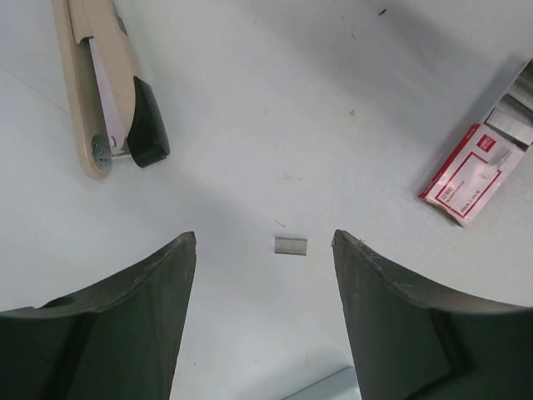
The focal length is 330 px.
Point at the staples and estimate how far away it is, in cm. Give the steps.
Pixel: (291, 246)
Edge pixels: (274, 244), (307, 247)
Size in the image = sqrt((307 - 274)**2 + (247 - 244)**2) = 33 px
True size ~ 2.6 cm
Distance = focal length * true size / size in the image = 330 * 2.6 / 33 = 26.0 cm
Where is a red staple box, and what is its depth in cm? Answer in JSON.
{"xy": [473, 173], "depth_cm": 23.3}
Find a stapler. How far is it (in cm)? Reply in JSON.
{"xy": [104, 82], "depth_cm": 24.1}
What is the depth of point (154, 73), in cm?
26.0
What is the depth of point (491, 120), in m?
0.231
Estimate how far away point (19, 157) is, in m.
0.280
